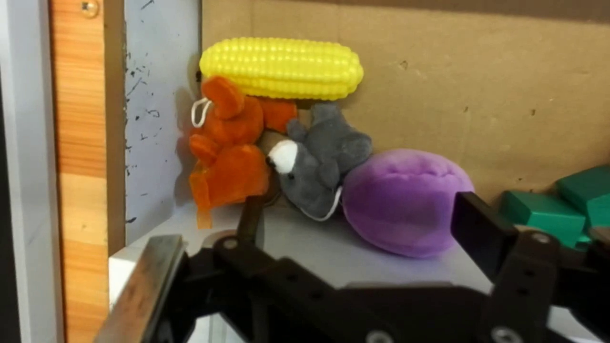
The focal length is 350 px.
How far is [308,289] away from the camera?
0.083 meters

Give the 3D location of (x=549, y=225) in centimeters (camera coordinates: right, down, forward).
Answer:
(13.4, 2.9, 19.1)

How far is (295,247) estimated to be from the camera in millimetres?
188

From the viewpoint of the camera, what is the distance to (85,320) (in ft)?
0.530

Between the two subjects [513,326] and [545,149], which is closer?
[513,326]

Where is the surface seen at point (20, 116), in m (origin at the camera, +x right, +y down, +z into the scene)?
(-0.106, -0.021, 0.131)

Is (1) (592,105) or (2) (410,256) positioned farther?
(1) (592,105)

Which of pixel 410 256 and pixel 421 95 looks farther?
pixel 421 95

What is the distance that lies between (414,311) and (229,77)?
16.8 centimetres

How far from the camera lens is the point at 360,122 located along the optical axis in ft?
0.750

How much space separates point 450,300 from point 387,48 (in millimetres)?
169

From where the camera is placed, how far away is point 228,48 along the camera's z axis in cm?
20.6

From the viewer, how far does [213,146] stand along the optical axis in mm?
205

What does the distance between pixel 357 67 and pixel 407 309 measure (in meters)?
0.153

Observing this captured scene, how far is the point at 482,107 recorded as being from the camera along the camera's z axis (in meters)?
0.215

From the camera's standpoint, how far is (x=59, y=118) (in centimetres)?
14.5

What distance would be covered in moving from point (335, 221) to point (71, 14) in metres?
0.168

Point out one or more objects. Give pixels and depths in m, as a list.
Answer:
- grey plush (309, 167): 0.206 m
- orange plush (234, 162): 0.202 m
